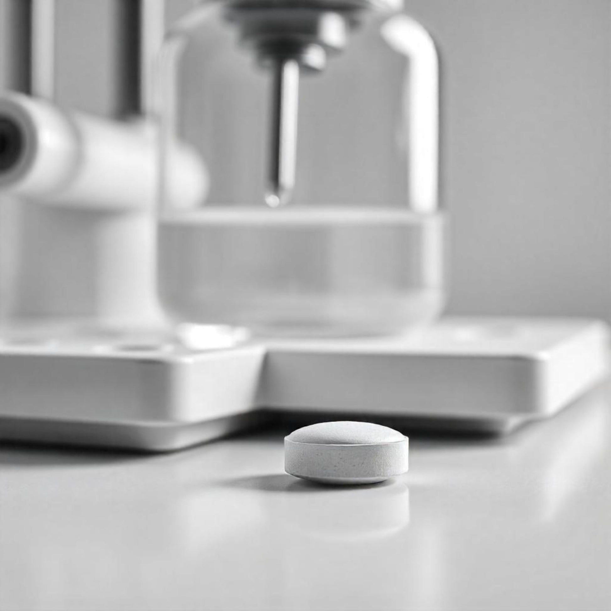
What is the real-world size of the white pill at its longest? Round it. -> 1 centimetre
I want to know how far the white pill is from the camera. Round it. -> 14 centimetres
